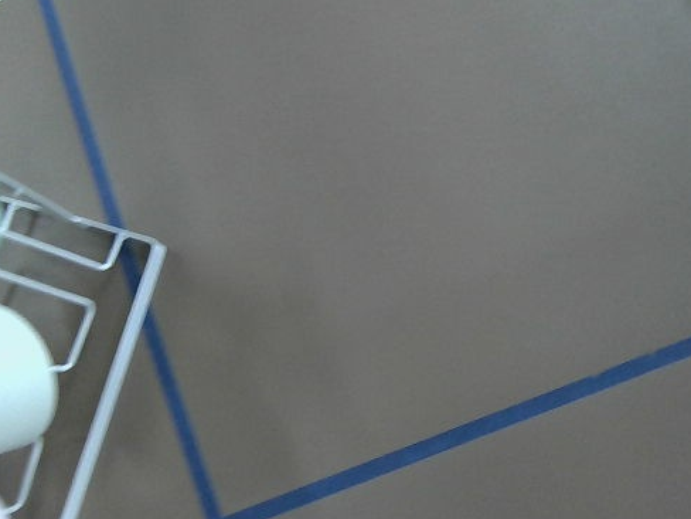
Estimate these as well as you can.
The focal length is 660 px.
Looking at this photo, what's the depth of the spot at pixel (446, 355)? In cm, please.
38.3
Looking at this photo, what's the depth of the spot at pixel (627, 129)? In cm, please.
40.2
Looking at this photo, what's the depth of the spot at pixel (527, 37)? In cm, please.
42.5
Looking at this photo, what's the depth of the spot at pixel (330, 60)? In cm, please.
43.9
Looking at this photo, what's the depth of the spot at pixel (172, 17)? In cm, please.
46.2
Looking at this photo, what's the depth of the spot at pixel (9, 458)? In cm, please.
39.7
